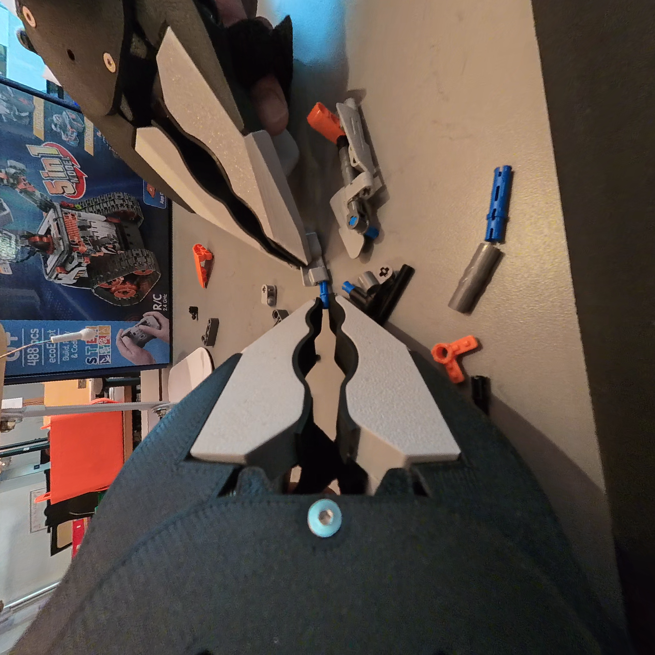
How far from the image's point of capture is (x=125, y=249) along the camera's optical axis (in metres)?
0.354

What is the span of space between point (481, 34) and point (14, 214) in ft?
1.421

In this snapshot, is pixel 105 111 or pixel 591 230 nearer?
pixel 591 230

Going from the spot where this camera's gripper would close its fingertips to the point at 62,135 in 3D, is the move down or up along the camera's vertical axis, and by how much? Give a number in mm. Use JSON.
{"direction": "up", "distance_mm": 206}

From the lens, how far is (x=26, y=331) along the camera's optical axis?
29.7 cm

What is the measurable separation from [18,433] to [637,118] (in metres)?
6.226

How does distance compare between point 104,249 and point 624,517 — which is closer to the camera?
point 624,517

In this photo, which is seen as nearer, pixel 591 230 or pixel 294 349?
pixel 591 230

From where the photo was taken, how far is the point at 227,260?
0.256m

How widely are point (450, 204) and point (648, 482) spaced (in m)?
0.097

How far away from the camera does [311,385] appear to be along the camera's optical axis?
0.167 meters

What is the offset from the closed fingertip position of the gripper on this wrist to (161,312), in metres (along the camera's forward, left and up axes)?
(0.229, 0.230, 0.005)

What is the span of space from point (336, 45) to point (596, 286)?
180mm

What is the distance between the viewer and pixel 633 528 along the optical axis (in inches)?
2.51

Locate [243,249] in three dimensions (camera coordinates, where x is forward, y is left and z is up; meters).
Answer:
(0.232, 0.071, 0.066)

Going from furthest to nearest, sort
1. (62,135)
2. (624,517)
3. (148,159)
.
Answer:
(62,135) > (148,159) > (624,517)

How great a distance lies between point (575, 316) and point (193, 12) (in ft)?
0.517

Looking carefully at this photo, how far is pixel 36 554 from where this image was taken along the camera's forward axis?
3.407 metres

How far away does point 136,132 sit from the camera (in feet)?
0.440

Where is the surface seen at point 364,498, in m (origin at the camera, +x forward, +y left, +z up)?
(0.052, -0.007, -0.032)

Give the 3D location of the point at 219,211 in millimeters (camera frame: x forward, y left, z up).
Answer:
(142, 56, 60)

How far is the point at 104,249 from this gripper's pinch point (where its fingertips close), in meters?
0.344

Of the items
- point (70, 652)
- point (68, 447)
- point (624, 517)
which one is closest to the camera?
point (70, 652)

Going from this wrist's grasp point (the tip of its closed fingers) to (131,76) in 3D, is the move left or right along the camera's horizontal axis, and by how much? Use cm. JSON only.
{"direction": "left", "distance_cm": 8.5}

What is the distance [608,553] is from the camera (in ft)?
0.245

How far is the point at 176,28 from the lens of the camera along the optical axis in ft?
0.323

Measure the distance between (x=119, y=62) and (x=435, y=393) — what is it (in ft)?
0.570
